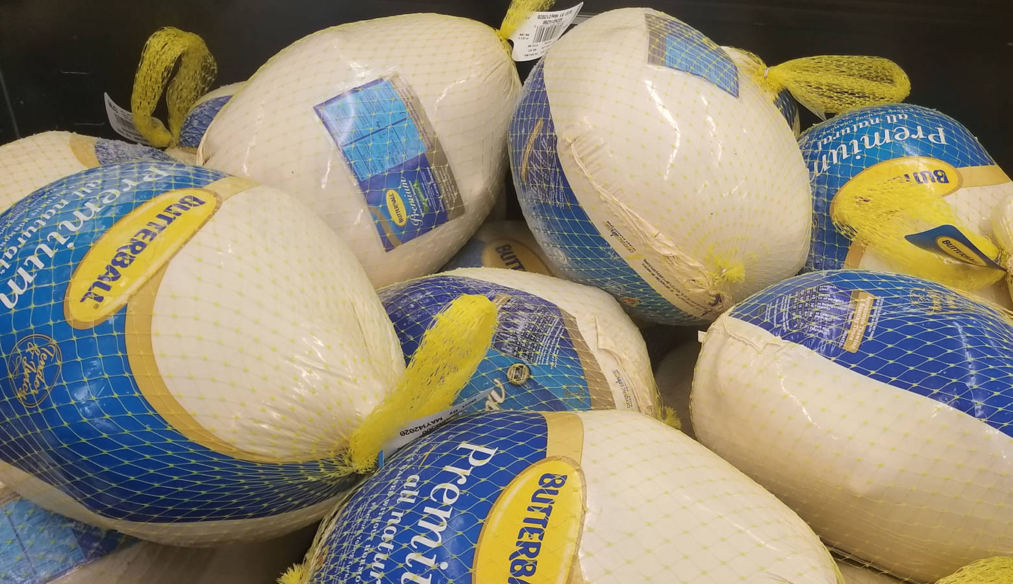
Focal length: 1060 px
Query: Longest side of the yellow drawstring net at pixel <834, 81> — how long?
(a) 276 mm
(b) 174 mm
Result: b
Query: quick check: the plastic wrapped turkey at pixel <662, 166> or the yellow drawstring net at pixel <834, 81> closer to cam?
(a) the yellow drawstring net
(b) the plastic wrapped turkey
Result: b
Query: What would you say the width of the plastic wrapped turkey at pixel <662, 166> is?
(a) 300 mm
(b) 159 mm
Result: a
